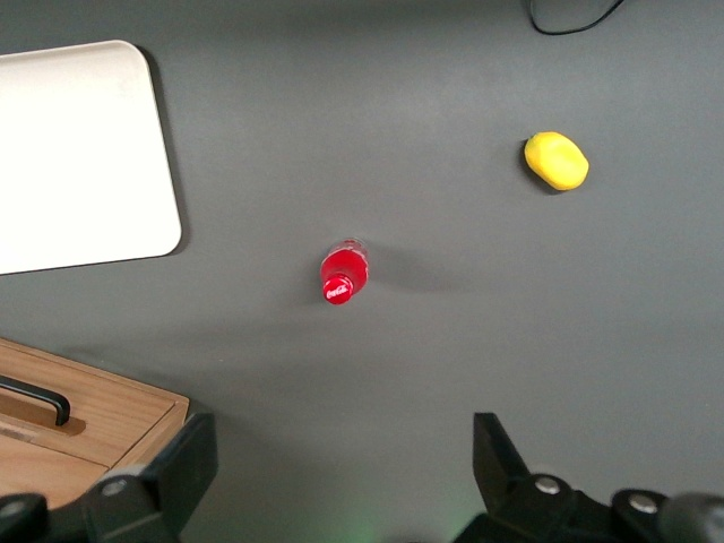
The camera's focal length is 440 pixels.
1. What's the approach-axis offset to the coke bottle from the fingertips? Answer in cm.
30.8 centimeters.
2. Is the robot's tool lined up with the coke bottle, allowing 1 centimeter of error?
No.
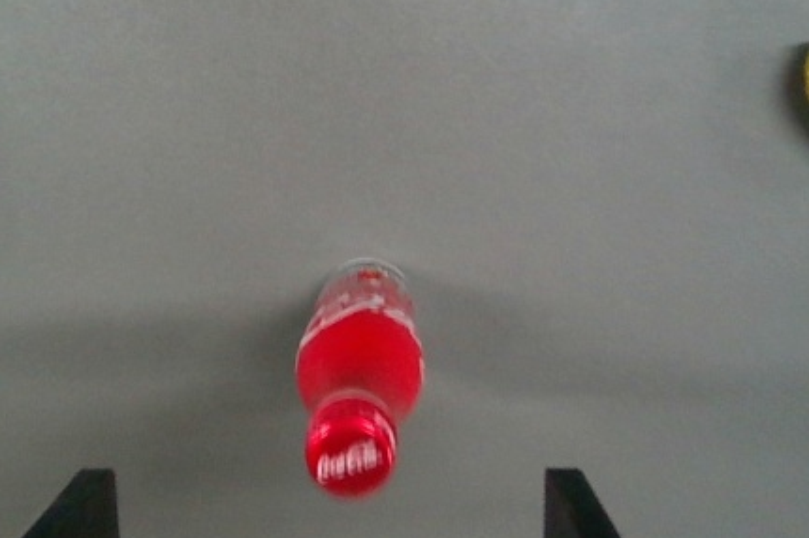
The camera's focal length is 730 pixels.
3. What's the approach-axis offset to the bottle at (362, 363) from the fingertips? Answer in cm.
11.2 centimeters.
